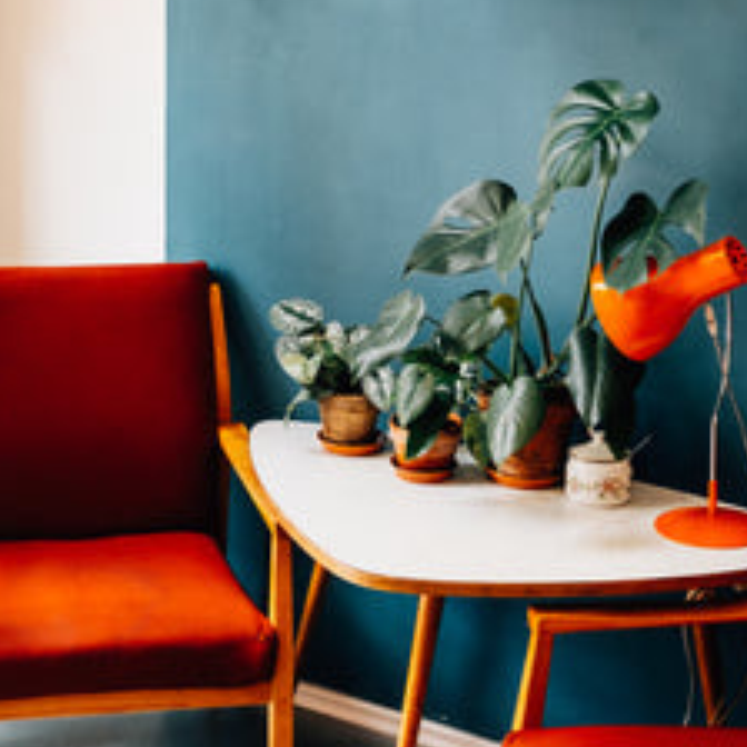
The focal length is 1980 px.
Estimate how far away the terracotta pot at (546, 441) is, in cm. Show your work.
Edge pixels: (569, 402), (497, 484)
Physical size ≈ 17.7 cm
Apparent size = sqrt((569 - 497)^2 + (484 - 402)^2) = 109 px
Distance = focal length * physical size / apparent size = 1980 * 17.7 / 109 = 321.5 cm
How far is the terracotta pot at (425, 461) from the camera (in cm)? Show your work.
Edge pixels: (390, 440), (461, 440)
Physical size ≈ 11.5 cm
Apparent size = 461 - 390 = 71 px
Distance = focal length * physical size / apparent size = 1980 * 11.5 / 71 = 320.7 cm
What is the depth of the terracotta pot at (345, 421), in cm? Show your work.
Edge pixels: (317, 433), (380, 433)
Physical size ≈ 10.7 cm
Apparent size = 380 - 317 = 63 px
Distance = focal length * physical size / apparent size = 1980 * 10.7 / 63 = 336.3 cm
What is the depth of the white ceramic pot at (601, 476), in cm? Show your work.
Edge pixels: (599, 437), (599, 507)
Physical size ≈ 11.0 cm
Apparent size = 507 - 437 = 70 px
Distance = focal length * physical size / apparent size = 1980 * 11.0 / 70 = 311.1 cm
